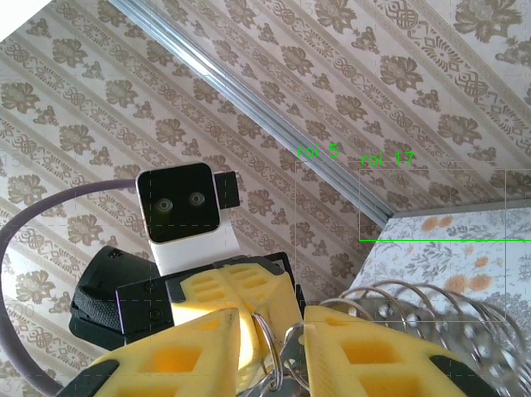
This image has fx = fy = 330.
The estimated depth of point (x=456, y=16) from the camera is 38 centimeters.
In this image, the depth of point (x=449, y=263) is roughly 57 centimeters.
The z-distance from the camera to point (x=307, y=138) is 82 centimeters.
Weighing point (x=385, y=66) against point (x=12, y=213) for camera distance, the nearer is point (x=385, y=66).
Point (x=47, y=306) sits 64 centimeters from the camera.
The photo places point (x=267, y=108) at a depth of 80 centimeters.
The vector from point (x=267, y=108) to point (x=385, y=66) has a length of 35 centimeters.
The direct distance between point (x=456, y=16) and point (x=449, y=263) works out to 39 centimeters.
